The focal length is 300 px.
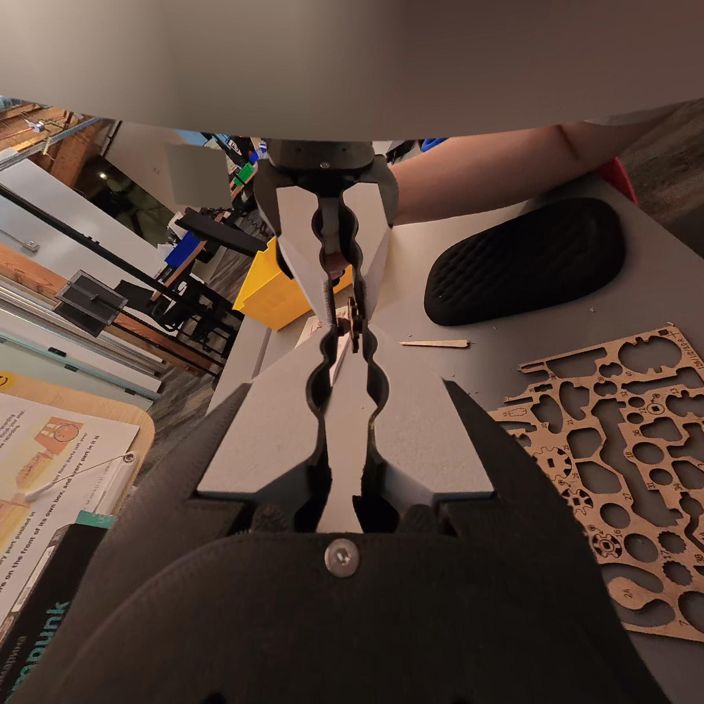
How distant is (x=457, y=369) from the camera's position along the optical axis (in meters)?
0.299

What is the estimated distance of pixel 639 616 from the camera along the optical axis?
0.493 feet

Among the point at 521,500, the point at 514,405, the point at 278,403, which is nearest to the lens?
the point at 521,500

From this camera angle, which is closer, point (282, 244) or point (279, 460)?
point (279, 460)

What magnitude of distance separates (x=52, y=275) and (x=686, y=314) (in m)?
3.433

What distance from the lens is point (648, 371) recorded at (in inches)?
7.79

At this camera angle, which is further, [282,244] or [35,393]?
[35,393]

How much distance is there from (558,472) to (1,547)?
51.7cm

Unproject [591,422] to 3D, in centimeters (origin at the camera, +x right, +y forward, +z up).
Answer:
(16.4, 20.2, -4.9)

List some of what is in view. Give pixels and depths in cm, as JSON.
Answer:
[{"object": "punched wooden sheet", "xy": [624, 453], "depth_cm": 18.3}, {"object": "bench", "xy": [488, 370], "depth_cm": 27.6}, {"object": "toothed gear", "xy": [353, 319], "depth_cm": 15.4}]

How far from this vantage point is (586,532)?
17.7 centimetres

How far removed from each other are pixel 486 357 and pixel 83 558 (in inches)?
16.66

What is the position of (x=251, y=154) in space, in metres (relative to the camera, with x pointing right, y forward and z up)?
(-1.453, 4.280, 2.867)

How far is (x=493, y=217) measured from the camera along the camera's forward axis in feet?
1.272

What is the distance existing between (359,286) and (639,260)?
0.250 meters

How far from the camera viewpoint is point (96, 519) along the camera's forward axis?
29.4cm

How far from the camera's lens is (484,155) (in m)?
0.299

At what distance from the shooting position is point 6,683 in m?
0.217
